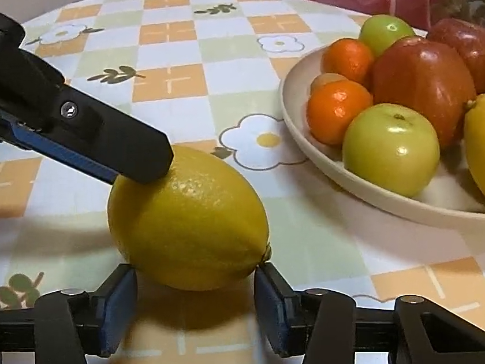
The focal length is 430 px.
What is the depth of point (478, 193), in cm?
19.4
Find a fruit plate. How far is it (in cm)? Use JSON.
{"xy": [438, 209], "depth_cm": 15.9}
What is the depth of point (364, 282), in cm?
16.9
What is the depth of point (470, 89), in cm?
19.0
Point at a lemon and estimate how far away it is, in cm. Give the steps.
Location: (194, 230)
Edge pixels: (125, 259), (252, 187)
Size in pixels = √((252 − 125)² + (259 − 187)²) = 146 px
Physical size ≈ 4.7 cm
Distance = focal length × physical size / size in pixels = 430 × 4.7 / 146 = 13.8 cm
